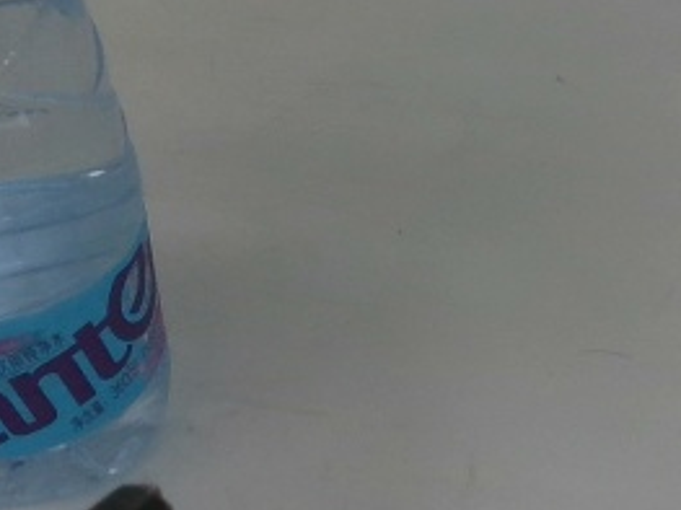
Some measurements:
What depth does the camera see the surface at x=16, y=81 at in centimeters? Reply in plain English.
Measured from the camera, the surface at x=16, y=81 is 22 centimetres away.
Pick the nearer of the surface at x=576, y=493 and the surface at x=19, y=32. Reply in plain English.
Of the surface at x=576, y=493 and the surface at x=19, y=32, the lower depth value goes to the surface at x=19, y=32.
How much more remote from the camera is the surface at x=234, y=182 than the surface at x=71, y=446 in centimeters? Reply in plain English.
The front-to-back separation from the surface at x=71, y=446 back to the surface at x=234, y=182 is 11 centimetres.
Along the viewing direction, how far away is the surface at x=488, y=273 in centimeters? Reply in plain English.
In camera coordinates, the surface at x=488, y=273 has a depth of 34 centimetres.
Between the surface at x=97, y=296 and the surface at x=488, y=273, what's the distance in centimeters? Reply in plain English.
The estimated distance from the surface at x=488, y=273 to the surface at x=97, y=296 is 13 centimetres.
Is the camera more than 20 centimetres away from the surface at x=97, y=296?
Yes
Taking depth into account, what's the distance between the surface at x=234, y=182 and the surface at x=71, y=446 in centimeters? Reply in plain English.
A string stretched from the surface at x=234, y=182 to the surface at x=71, y=446 would measure 13 centimetres.
